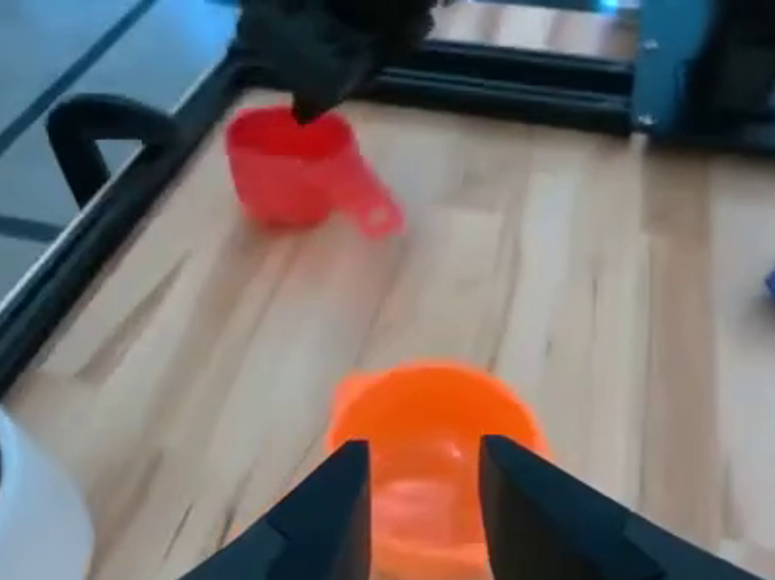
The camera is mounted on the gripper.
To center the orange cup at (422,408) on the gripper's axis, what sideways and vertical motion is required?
0.015 m right; 0.061 m down

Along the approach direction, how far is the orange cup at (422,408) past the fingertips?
~0.157 m

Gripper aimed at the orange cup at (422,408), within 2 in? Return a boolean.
False

